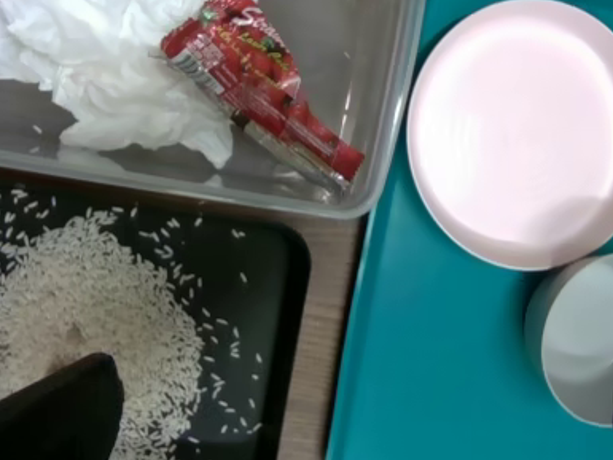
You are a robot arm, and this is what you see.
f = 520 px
The separation between the fingertips and the red-and-white wrapper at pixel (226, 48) measures 24.5 cm.
